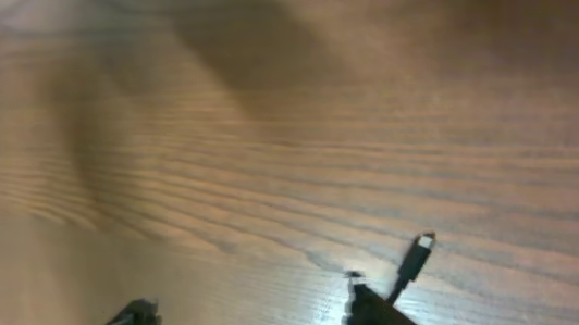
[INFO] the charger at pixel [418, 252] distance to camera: 8.7 inches
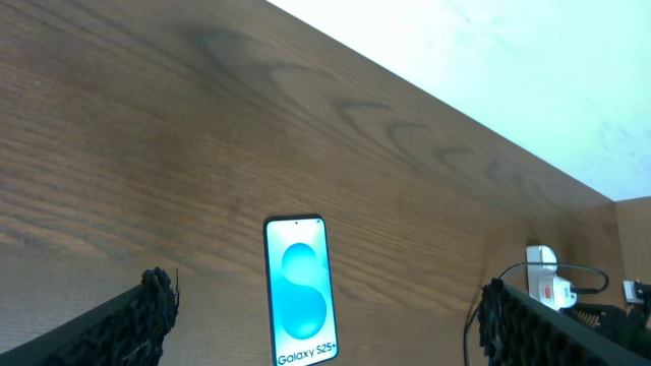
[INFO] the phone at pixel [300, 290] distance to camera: 14.3 inches
